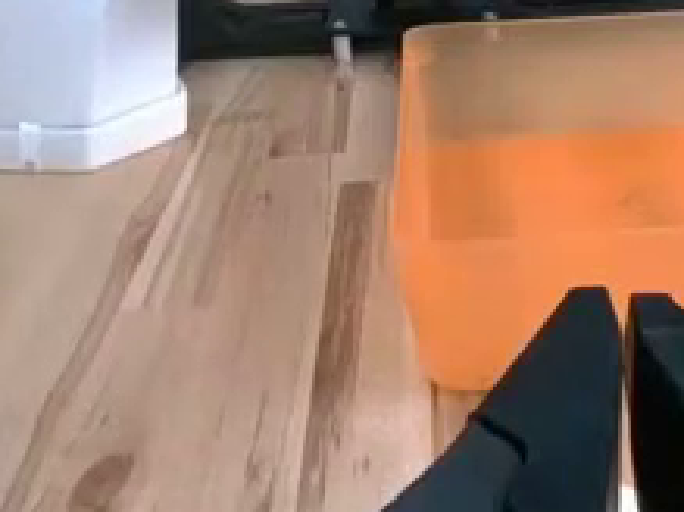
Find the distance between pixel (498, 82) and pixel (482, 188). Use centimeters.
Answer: about 7.3 centimeters
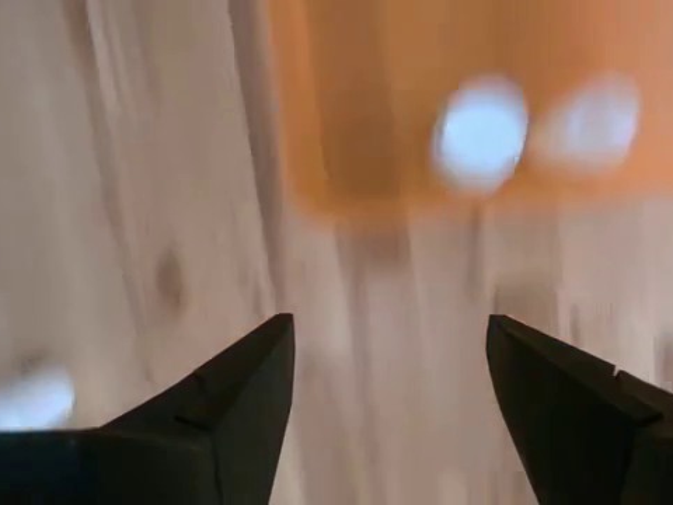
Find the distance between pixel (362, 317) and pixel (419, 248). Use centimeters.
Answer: about 5.4 centimeters
